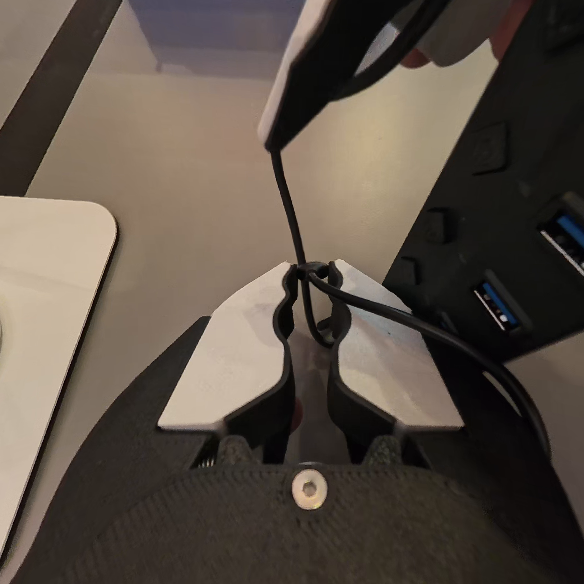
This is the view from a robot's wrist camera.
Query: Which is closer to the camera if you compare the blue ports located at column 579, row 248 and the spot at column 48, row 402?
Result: The blue ports located at column 579, row 248.
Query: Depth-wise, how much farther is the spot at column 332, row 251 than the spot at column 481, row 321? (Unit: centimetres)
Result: About 12.2 cm.
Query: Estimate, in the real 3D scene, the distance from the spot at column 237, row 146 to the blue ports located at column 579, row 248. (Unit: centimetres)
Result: About 22.8 cm.
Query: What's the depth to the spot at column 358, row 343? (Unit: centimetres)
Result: About 8.2 cm.
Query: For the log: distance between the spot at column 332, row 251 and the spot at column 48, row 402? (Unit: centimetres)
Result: About 18.5 cm.
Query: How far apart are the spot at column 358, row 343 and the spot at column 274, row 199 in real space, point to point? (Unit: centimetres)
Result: About 15.3 cm.
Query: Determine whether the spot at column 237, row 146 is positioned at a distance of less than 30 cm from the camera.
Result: Yes.
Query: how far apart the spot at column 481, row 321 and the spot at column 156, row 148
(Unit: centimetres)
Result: About 25.2 cm.
